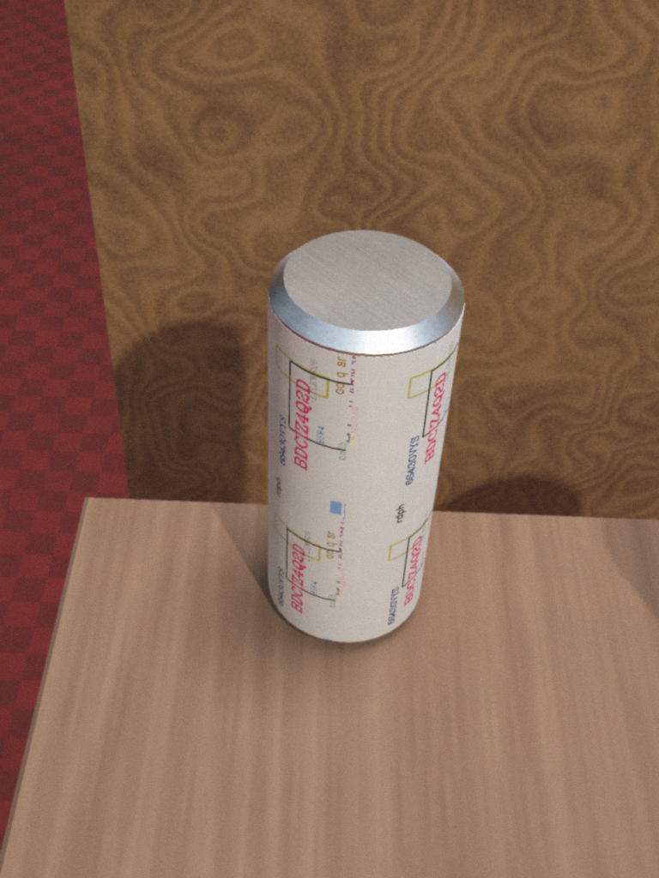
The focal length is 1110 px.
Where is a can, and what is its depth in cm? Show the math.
Location: (356, 427)
Edge pixels: (268, 423), (441, 450)
Span in pixels = sqrt((441 - 268)^2 + (450 - 423)^2) = 175 px
Physical span: about 5.1 cm
Depth = focal length * physical span / span in pixels = 1110 * 5.1 / 175 = 32.3 cm
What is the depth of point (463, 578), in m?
0.394
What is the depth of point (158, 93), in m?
0.419
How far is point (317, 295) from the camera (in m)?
0.289
